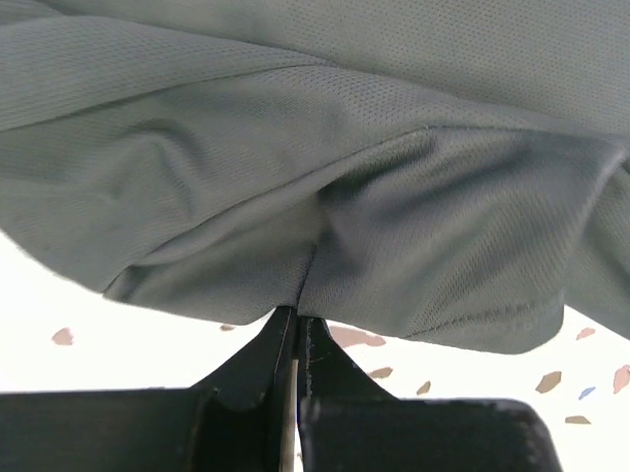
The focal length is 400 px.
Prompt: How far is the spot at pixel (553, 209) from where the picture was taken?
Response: 0.141 meters

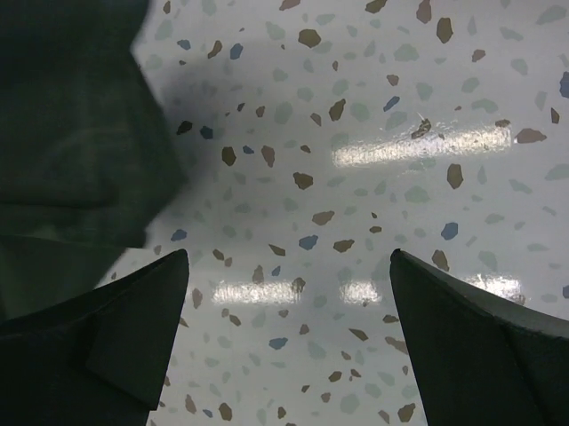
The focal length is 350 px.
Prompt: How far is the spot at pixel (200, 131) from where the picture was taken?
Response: 0.344 meters

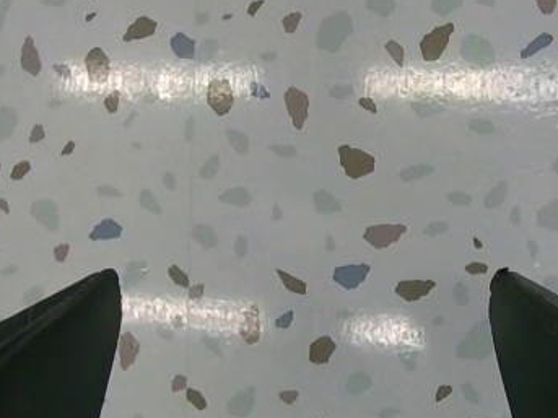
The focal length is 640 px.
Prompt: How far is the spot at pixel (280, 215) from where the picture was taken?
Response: 0.327 meters

